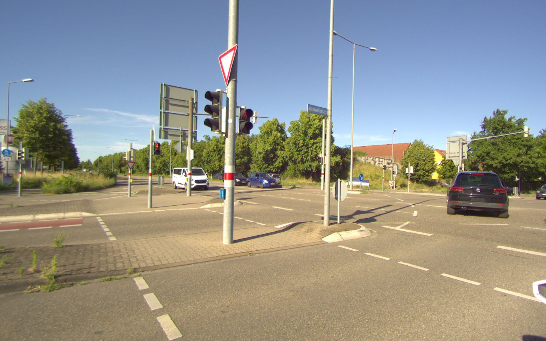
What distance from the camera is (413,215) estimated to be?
10.0 metres

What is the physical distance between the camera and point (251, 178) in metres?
28.7

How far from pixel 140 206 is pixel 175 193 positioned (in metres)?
6.40

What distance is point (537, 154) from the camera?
2043 inches

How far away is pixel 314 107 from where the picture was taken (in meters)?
7.38

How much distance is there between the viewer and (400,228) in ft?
25.6

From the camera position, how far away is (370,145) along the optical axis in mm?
79512

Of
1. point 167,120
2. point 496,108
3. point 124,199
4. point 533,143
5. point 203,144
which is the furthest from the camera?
point 203,144

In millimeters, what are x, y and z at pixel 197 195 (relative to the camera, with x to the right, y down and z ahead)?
(-4805, 1350, 17423)

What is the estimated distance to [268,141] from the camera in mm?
53026

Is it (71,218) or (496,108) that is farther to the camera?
(496,108)

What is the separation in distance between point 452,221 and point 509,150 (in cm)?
4853

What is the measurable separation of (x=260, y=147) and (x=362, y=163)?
18.7 metres

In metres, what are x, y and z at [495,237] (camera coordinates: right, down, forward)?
(5.36, 1.53, 6.80)

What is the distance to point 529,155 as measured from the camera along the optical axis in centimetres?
4444

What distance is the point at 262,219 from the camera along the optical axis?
9.09 metres

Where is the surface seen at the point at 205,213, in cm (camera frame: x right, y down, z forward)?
(-258, 145, 1037)

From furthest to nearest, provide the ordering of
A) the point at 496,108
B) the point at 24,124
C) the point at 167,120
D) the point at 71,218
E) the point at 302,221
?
the point at 496,108 > the point at 24,124 > the point at 167,120 > the point at 71,218 > the point at 302,221

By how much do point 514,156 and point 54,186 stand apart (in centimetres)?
5922

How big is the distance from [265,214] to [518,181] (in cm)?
7199

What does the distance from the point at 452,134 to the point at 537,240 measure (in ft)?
85.6

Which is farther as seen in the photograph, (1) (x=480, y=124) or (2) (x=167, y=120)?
(1) (x=480, y=124)

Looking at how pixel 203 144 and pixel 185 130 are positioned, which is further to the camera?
pixel 203 144
